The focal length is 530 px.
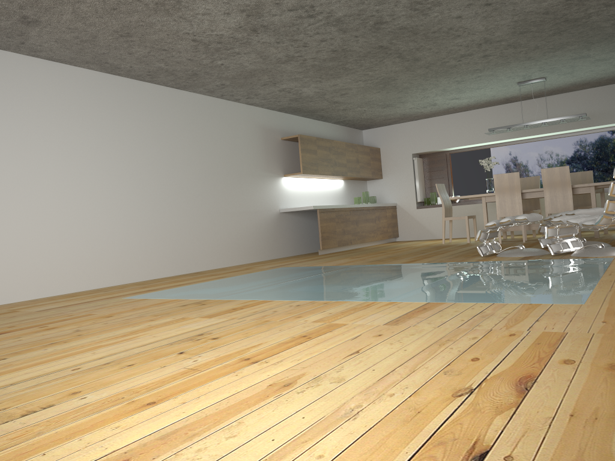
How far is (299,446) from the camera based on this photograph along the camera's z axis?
1257 millimetres

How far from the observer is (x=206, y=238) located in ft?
24.0

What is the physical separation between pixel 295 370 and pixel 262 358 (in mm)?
262

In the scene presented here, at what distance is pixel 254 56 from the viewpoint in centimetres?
598

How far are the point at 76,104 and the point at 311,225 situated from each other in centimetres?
477

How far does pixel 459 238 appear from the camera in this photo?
33.6ft

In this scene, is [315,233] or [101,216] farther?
[315,233]

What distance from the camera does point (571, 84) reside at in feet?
28.8

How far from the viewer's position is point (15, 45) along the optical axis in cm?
510

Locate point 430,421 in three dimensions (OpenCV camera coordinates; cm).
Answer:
(31, 52, 134)

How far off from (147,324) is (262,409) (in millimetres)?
1851

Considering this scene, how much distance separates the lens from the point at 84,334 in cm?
301

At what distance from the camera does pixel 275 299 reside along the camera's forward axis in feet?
12.6

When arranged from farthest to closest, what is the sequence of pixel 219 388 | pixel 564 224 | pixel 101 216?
1. pixel 101 216
2. pixel 564 224
3. pixel 219 388

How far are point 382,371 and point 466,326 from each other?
29.7 inches

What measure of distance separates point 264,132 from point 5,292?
15.3 ft

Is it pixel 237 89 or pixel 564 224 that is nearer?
pixel 564 224

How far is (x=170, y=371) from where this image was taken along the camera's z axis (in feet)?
6.72

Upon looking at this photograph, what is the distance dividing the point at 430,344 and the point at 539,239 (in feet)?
15.5

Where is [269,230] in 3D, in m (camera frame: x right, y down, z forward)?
(-0.61, 0.26, 8.51)

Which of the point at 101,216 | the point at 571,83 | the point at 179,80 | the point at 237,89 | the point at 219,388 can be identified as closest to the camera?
the point at 219,388

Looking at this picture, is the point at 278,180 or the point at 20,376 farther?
the point at 278,180

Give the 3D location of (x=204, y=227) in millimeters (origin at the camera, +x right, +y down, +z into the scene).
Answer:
(-1412, 182, 7300)
